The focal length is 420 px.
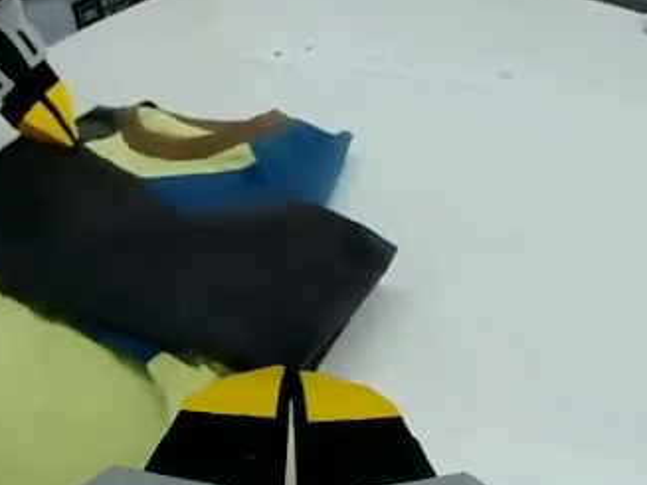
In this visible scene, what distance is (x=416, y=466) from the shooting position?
7.0 cm

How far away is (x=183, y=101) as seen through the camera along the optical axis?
1.095ft

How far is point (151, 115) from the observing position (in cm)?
29.8

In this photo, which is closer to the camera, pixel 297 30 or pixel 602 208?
pixel 602 208

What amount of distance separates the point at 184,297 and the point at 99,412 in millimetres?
62

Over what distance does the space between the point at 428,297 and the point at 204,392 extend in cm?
11.6

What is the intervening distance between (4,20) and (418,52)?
0.39 meters

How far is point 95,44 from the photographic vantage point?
20.37 inches

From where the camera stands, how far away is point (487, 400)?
0.14 meters

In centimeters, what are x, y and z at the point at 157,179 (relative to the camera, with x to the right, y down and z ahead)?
(-10.5, -3.8, 24.7)

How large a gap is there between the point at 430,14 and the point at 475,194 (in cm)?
40.0

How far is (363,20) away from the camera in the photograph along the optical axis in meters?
0.49

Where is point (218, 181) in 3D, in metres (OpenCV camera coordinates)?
(-0.062, -0.036, 0.242)

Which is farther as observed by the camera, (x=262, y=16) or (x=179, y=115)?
(x=262, y=16)

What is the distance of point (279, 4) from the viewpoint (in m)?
0.58

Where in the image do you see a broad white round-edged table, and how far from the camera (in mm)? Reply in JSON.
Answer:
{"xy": [574, 179], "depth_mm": 235}

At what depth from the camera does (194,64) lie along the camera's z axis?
0.40 meters
